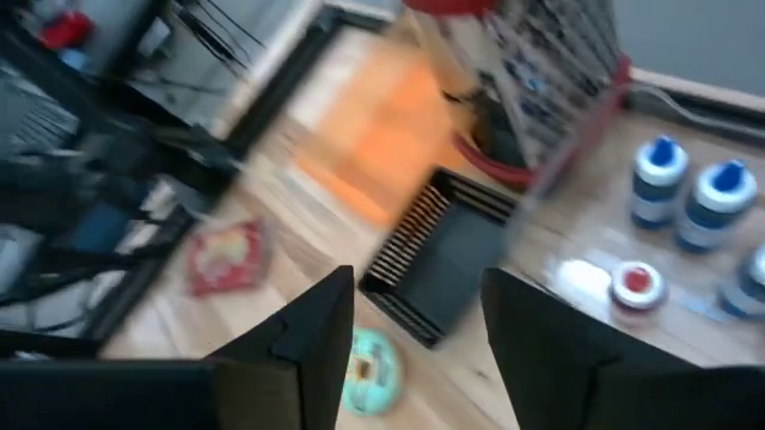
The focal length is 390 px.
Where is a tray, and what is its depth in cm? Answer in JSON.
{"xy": [445, 243], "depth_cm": 43.4}
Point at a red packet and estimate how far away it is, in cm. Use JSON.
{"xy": [230, 251], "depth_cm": 59.0}
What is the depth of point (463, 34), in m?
0.23
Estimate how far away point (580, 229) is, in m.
0.37
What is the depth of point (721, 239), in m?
0.29
